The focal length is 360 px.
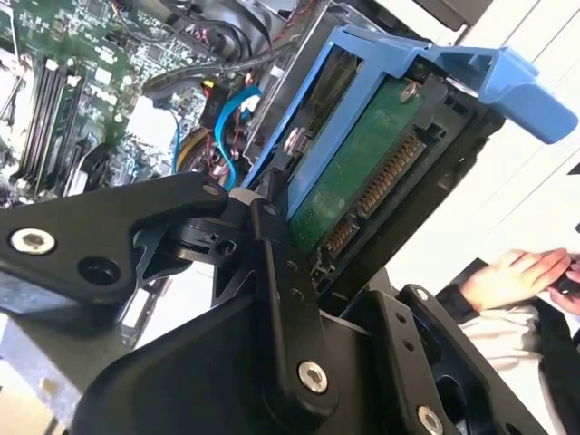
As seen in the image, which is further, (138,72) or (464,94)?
(138,72)

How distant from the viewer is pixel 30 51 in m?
0.339

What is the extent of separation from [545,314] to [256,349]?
86.7 cm

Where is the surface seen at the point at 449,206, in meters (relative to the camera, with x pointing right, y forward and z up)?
(0.200, 0.446, 0.012)

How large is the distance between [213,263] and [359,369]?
0.051m

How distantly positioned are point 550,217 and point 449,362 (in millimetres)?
584

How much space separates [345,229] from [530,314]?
797mm

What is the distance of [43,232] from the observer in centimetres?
6.7

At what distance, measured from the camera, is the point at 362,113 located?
0.116m

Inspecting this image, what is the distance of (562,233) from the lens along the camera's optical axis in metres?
0.579

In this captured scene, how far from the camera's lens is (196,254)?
0.106 metres

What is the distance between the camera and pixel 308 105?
0.562ft

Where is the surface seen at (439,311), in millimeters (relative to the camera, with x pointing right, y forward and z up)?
(48, 113, -30)

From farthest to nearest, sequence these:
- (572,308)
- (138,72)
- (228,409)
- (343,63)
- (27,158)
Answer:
(572,308) > (27,158) > (138,72) > (343,63) > (228,409)

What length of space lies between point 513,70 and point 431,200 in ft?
0.114

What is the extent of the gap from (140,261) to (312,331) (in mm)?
48

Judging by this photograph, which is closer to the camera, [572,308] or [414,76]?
[414,76]

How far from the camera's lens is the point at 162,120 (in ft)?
1.210

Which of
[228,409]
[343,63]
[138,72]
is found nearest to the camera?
[228,409]

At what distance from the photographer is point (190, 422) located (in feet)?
0.185

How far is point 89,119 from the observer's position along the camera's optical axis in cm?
37.2

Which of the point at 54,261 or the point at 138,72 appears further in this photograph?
the point at 138,72

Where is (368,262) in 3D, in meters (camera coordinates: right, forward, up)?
(0.024, 0.107, -0.014)
